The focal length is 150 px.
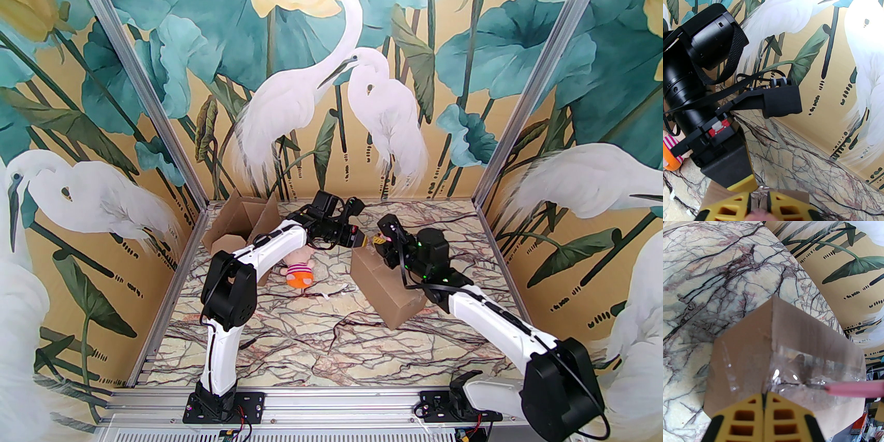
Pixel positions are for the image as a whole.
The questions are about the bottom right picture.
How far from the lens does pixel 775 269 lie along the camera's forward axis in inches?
15.37

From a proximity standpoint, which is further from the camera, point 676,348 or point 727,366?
point 676,348

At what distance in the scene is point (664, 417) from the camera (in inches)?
5.43

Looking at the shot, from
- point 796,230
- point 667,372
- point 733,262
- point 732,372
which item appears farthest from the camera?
point 796,230

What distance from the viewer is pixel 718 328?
0.799ft

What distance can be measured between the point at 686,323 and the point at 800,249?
1.642ft

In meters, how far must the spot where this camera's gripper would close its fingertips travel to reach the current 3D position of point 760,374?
0.01

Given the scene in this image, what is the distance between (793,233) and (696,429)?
2.164 feet

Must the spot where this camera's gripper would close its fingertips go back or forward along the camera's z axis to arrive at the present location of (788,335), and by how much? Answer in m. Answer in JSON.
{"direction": "forward", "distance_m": 0.017}

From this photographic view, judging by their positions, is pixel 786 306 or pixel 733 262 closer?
pixel 786 306

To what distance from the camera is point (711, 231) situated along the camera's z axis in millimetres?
279

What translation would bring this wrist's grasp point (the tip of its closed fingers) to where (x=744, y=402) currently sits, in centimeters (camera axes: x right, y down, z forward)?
(-0.5, -0.2, -1.7)

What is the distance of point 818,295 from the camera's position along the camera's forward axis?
0.51 metres

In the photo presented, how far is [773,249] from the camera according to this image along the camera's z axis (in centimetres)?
41.7

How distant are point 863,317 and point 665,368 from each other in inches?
27.57

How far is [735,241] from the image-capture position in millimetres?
320

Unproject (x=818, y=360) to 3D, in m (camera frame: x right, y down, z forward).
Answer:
(0.041, 0.027, 0.126)

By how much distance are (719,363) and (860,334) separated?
666 millimetres

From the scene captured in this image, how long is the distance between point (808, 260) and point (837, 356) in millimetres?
487

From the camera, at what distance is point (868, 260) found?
0.39 m

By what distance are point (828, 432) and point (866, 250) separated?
55.1cm

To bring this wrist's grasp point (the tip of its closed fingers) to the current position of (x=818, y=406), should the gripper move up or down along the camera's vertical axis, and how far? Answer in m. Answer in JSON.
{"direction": "down", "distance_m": 0.027}

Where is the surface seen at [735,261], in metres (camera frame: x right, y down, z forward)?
(-0.087, -0.166, 0.305)

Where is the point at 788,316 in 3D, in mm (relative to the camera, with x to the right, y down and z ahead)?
(12, -13, 116)

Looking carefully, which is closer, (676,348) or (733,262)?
(676,348)

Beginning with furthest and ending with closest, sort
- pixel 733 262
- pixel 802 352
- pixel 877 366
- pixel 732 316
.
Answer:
pixel 877 366 → pixel 733 262 → pixel 732 316 → pixel 802 352

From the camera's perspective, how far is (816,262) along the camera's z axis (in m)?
0.51
